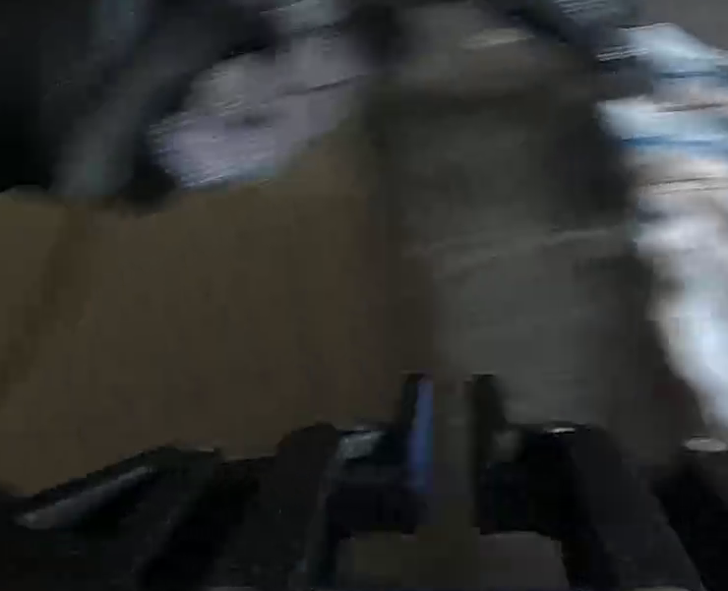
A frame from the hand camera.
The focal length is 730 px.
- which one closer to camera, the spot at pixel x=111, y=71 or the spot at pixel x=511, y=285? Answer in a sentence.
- The spot at pixel x=111, y=71 is in front.
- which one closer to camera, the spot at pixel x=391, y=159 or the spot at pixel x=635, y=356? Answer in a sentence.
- The spot at pixel x=635, y=356 is in front.
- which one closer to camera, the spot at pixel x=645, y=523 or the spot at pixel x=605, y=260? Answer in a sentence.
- The spot at pixel x=645, y=523 is in front.
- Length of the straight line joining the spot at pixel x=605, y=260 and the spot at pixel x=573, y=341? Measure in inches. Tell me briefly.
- 1.4 inches or so.
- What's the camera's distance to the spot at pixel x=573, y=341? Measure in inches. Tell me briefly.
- Depth: 8.3 inches.
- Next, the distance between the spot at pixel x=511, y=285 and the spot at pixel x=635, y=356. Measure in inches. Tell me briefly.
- Around 1.8 inches, point to point.
